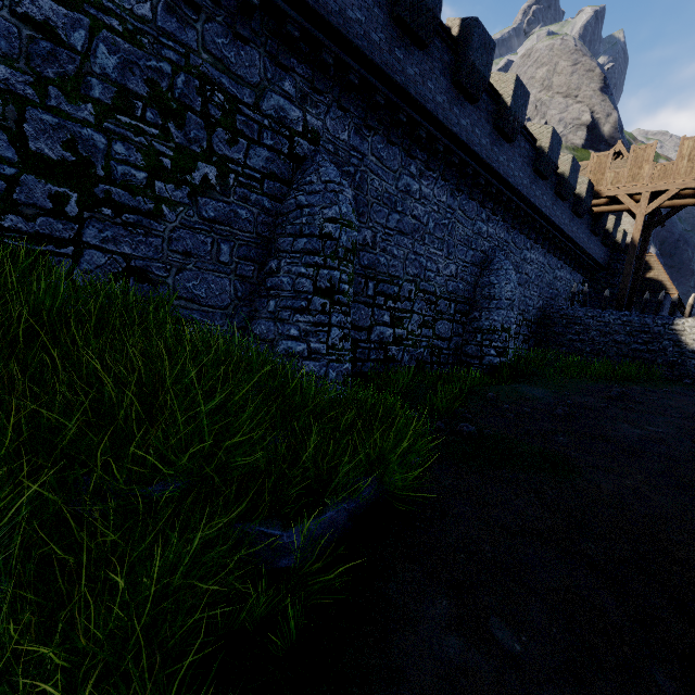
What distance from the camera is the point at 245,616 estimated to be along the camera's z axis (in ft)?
8.52

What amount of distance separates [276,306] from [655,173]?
2220 centimetres

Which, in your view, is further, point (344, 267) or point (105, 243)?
point (344, 267)

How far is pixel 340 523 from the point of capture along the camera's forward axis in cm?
393

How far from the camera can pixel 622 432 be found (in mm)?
8547

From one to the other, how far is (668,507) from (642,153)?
21.5 meters

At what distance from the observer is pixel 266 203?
8.45 metres

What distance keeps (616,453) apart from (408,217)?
29.0 feet

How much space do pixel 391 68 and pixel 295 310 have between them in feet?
24.0

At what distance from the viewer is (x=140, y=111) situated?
256 inches

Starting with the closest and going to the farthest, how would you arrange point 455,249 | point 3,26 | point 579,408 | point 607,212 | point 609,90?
point 3,26 → point 579,408 → point 455,249 → point 607,212 → point 609,90

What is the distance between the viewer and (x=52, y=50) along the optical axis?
221 inches

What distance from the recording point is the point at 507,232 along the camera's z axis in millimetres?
16609

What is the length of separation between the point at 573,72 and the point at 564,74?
1762 millimetres

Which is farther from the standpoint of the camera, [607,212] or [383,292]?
[607,212]

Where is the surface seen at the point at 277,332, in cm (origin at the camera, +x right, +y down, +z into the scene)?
(-166, -35, 823)

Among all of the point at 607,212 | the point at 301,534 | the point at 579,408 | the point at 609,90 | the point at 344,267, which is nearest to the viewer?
the point at 301,534

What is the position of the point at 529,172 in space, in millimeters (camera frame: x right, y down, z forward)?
(8297, -8000, 15852)

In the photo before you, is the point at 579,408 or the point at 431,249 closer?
the point at 579,408

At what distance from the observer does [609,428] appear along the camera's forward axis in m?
8.78

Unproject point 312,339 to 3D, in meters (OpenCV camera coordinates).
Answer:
(-0.84, -0.19, 8.27)

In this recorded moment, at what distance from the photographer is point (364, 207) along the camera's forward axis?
10.5 metres

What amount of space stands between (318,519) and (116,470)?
171cm
